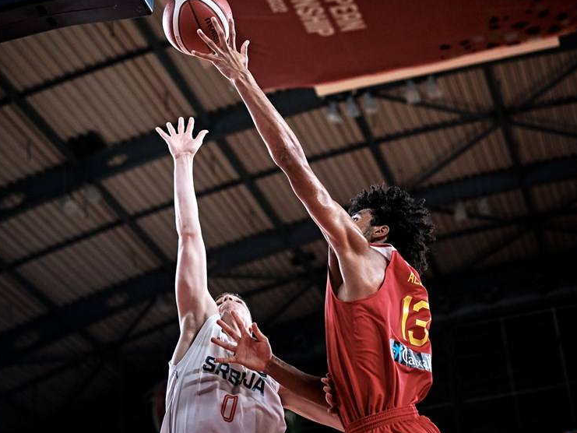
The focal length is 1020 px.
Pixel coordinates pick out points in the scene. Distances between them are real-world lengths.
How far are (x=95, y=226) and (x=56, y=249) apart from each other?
82 cm

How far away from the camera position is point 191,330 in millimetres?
5639

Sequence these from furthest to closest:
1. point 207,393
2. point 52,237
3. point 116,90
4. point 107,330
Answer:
point 107,330
point 52,237
point 116,90
point 207,393

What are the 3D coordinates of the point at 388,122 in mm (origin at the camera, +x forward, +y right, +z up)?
(14287, 1397, 1306)

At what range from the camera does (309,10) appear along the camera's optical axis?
8.57 meters

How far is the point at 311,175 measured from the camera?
428 centimetres

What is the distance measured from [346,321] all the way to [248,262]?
1203 cm

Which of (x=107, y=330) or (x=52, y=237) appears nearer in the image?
(x=52, y=237)

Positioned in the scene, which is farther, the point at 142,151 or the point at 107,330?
the point at 107,330

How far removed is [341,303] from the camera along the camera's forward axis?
14.2 feet

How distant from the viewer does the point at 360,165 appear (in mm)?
14916

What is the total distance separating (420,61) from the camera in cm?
921

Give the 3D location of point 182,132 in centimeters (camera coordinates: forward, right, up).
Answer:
(623, -65, 52)

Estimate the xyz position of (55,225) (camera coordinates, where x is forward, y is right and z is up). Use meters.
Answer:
(15.08, -3.45, -0.13)

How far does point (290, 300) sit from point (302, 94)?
5.42 metres

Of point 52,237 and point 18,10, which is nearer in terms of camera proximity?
point 18,10

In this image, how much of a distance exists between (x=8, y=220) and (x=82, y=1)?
10.3m

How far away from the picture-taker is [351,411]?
432 centimetres

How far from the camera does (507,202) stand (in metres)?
16.4

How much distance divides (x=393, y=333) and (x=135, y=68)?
9012 millimetres

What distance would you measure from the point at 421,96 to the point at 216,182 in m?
3.24

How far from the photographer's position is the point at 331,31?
8.84m

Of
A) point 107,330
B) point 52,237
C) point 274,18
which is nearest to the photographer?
point 274,18
